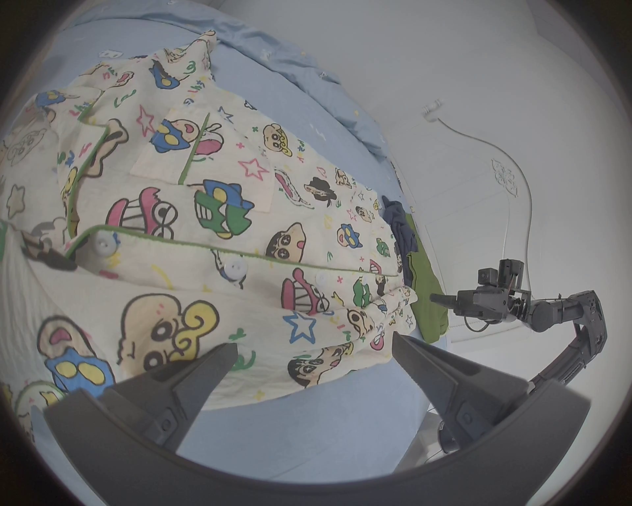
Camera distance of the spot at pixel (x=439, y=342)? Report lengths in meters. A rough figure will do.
0.50 m.
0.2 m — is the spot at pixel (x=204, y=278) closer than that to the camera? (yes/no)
Yes.
